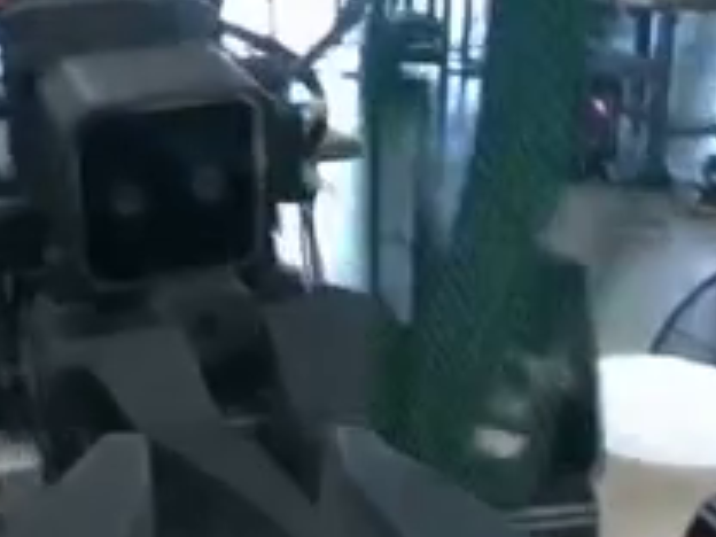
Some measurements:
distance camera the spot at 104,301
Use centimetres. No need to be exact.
25 cm.
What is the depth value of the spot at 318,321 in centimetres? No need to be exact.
24 cm.
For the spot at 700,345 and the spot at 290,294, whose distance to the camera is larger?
The spot at 700,345.
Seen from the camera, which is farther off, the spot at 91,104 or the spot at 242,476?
The spot at 91,104.
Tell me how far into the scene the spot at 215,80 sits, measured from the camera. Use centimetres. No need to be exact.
25 cm.
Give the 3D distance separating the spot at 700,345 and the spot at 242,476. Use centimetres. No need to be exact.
228 cm.
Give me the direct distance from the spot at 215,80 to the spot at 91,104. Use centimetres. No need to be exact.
3 cm.
